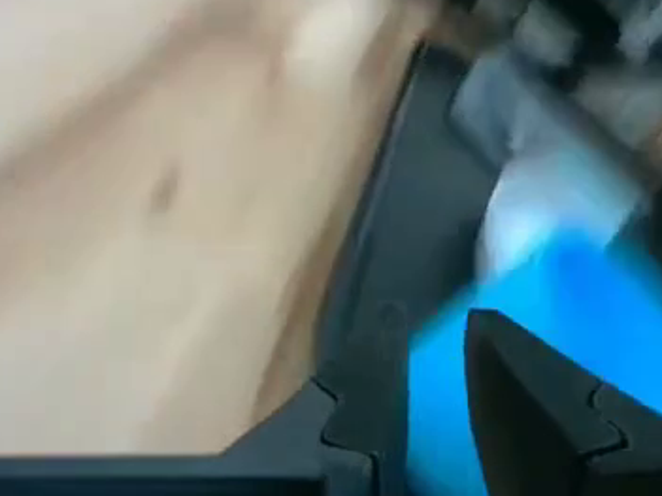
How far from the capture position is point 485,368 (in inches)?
3.45

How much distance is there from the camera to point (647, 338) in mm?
212

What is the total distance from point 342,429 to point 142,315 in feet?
0.504

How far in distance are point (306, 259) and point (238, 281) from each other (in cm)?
4.0

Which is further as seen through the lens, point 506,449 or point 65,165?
point 65,165

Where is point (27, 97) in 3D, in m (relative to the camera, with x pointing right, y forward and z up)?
(-0.111, 0.231, 0.056)

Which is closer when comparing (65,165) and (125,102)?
(65,165)

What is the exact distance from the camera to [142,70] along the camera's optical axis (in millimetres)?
278

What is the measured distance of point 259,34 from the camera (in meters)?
0.361

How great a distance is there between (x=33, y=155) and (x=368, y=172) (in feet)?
0.575

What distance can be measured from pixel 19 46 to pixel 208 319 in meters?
0.132

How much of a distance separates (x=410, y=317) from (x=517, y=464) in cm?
20.6

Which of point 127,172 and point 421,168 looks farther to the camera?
point 421,168

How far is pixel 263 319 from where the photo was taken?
0.766 ft

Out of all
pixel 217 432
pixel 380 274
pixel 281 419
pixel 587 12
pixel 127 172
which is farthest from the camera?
pixel 587 12

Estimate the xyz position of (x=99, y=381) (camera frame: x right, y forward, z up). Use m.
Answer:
(-0.066, 0.183, -0.038)

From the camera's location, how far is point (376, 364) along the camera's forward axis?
80mm

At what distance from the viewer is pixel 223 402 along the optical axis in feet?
0.665

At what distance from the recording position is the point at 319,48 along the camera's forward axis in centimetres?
39.8

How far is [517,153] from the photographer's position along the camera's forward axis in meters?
0.475

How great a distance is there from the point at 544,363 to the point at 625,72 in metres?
0.663

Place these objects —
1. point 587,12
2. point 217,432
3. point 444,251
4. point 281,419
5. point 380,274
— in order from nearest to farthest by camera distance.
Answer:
1. point 281,419
2. point 217,432
3. point 380,274
4. point 444,251
5. point 587,12

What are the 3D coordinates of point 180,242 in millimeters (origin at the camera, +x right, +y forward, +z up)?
(-55, 232, 2)
